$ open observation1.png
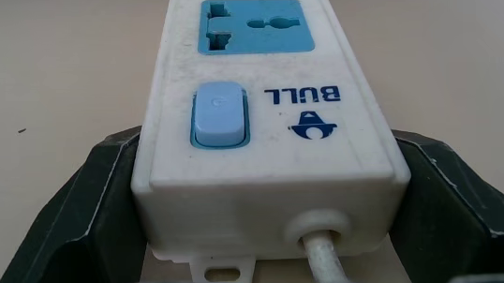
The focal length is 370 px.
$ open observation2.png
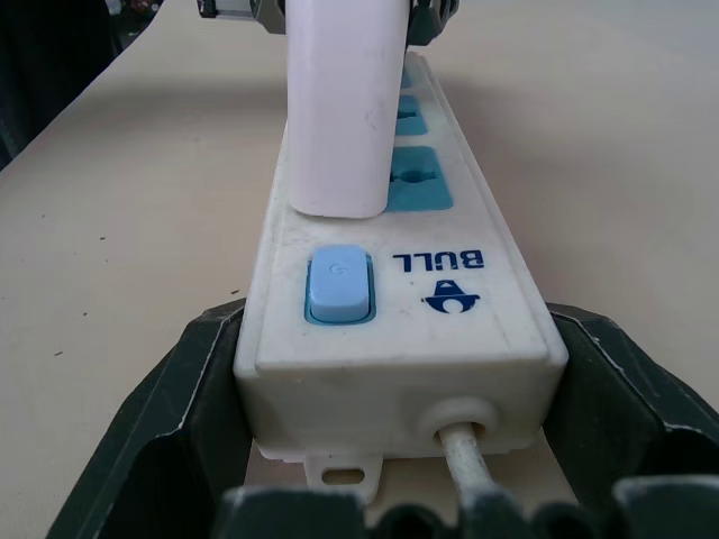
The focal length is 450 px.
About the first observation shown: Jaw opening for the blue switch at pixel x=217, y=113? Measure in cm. Roughly 1.2 centimetres
